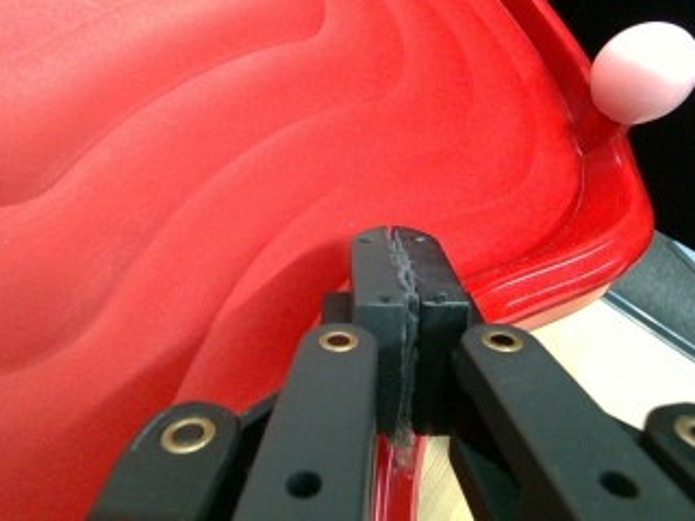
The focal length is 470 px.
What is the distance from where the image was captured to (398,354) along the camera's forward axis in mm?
82

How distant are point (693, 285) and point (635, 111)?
1.545m

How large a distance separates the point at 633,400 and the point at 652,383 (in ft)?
0.120

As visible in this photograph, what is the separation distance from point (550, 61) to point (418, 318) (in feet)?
0.530

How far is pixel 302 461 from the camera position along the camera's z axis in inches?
2.06

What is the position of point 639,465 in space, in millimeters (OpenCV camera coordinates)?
(32, 22, 51)

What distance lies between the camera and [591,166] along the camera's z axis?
176mm

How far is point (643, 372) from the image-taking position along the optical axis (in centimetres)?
49.5

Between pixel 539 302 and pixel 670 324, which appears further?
pixel 670 324

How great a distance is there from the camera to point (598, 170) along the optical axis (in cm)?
17.4

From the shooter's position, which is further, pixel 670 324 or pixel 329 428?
pixel 670 324

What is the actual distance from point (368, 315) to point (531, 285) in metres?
0.069

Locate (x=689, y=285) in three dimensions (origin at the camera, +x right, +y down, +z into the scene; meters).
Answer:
(1.012, 0.074, 1.394)

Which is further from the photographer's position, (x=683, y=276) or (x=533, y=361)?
(x=683, y=276)

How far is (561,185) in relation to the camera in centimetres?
17.4

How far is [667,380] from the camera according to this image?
0.494 metres

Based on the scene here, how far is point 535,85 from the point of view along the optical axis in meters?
0.196

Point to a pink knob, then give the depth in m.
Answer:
(643, 70), 0.158 m
